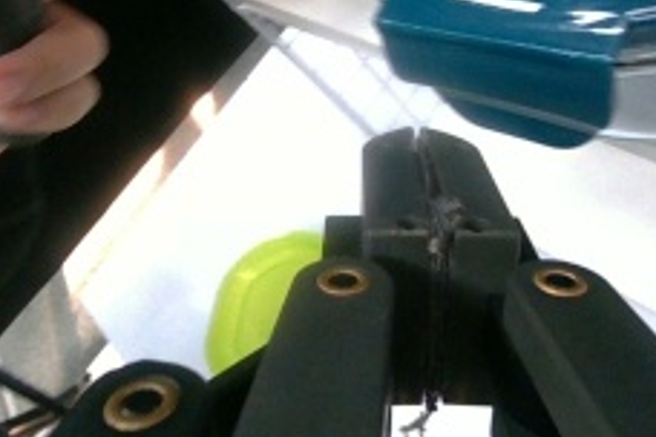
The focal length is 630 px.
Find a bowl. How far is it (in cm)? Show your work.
Location: (269, 291)
Edge pixels: (210, 364), (295, 231)
Apparent span = √((295 - 210)² + (364 - 231)²) = 158 px
True span ≈ 9.4 cm
Distance from the camera = focal length × true span / apparent span = 630 × 9.4 / 158 = 37.5 cm
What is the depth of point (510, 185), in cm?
38.2
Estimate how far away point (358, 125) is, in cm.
49.3
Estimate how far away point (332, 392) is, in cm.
5.7
